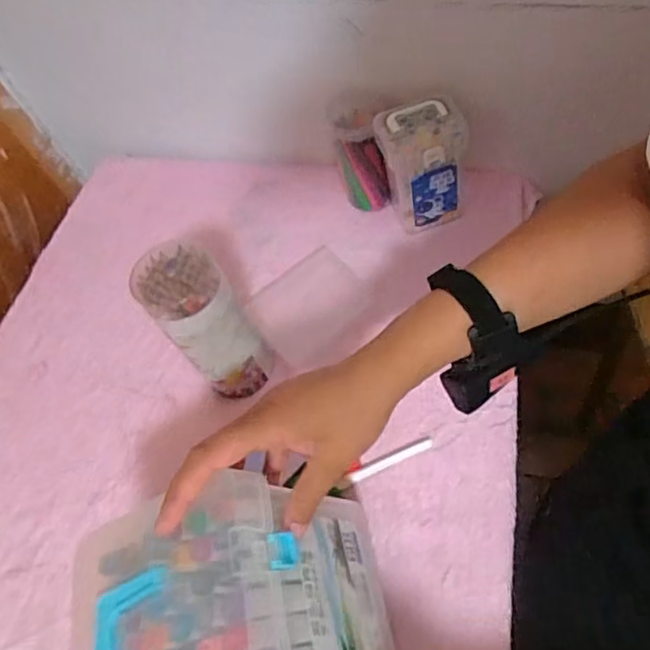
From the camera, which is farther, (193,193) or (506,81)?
(193,193)

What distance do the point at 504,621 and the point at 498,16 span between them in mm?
538

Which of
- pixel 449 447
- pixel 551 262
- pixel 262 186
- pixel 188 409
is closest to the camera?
pixel 551 262

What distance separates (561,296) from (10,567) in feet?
1.743

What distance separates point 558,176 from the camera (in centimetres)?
73.7

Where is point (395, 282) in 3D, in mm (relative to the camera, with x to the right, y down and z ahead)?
(83, -52, 677)

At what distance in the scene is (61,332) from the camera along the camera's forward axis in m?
0.746

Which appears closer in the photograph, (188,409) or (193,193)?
(188,409)

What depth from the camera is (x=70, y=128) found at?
91.3 cm

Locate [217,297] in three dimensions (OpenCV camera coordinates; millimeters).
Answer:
(-82, -27, 513)

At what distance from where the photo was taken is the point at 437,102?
1.935ft

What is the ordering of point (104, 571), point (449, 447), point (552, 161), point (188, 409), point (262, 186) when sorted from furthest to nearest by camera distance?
point (262, 186) > point (552, 161) > point (188, 409) > point (449, 447) > point (104, 571)

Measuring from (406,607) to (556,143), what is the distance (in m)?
0.525

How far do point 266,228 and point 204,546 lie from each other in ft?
1.399

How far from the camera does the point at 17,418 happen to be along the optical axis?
71.1 cm

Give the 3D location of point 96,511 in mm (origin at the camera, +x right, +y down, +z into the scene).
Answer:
(-200, 161, 643)

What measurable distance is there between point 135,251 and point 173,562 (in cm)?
44.8

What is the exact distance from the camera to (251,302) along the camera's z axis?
27.49 inches

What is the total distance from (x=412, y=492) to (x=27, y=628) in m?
0.329

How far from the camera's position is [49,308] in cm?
76.8

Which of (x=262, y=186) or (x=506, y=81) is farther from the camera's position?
(x=262, y=186)

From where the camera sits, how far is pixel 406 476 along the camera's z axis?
0.583 metres

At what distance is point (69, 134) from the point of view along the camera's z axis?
0.925 meters
